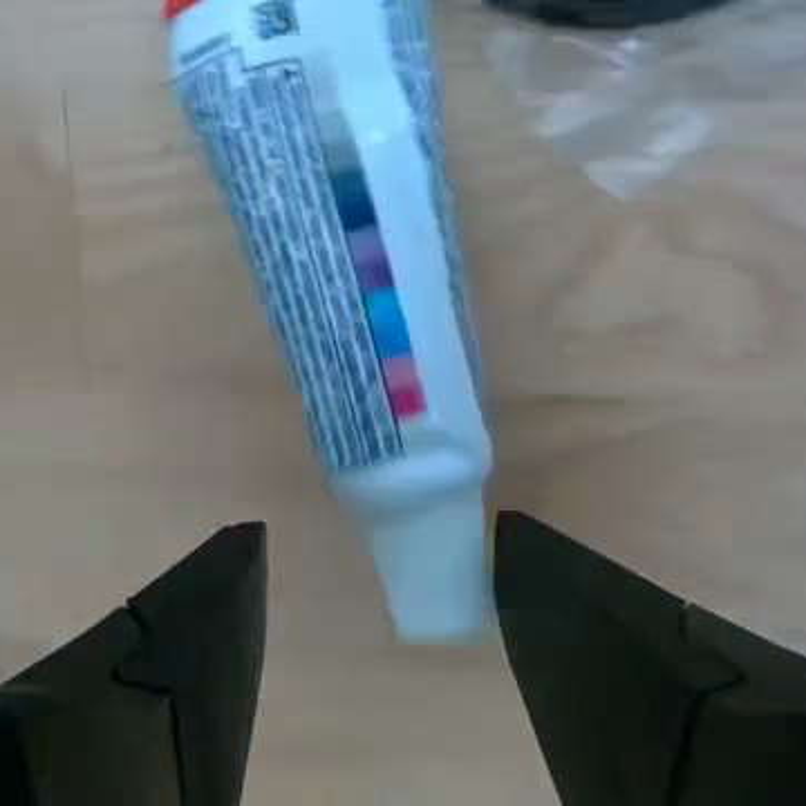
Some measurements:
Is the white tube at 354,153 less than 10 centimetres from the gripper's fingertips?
yes
